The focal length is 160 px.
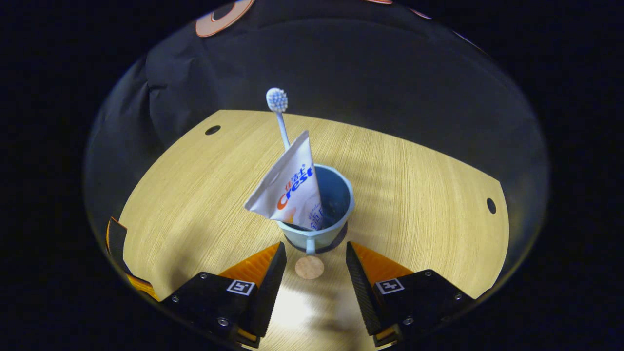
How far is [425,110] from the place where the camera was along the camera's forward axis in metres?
0.218

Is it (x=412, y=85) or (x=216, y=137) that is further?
(x=216, y=137)

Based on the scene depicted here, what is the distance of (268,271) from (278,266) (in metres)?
0.019

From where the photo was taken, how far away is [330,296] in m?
0.152

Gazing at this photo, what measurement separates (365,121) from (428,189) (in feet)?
0.720

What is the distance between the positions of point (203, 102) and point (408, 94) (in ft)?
2.239

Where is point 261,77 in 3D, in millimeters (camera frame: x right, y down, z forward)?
(-125, -282, 285)

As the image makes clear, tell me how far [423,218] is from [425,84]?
10.71 inches

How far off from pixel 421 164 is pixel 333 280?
310 millimetres

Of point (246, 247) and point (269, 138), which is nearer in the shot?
point (246, 247)

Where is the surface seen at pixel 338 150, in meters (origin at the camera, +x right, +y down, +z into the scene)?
(0.054, -0.072, 0.325)

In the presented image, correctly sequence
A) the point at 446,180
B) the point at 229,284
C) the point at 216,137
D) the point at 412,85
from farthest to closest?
the point at 216,137 > the point at 446,180 > the point at 412,85 > the point at 229,284

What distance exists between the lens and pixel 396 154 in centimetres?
30.7

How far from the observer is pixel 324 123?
0.365 m

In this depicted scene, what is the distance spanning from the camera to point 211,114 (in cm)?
49.2

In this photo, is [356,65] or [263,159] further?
[263,159]

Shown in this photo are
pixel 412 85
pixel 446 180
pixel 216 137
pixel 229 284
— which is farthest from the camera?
pixel 216 137

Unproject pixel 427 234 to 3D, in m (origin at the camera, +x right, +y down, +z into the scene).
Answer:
(0.194, 0.103, 0.196)

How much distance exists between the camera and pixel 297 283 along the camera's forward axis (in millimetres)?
166

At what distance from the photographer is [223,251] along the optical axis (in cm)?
19.3

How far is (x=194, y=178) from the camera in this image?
0.292 m

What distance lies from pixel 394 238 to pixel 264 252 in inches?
7.38

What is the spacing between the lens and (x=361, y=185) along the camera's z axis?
0.893 ft
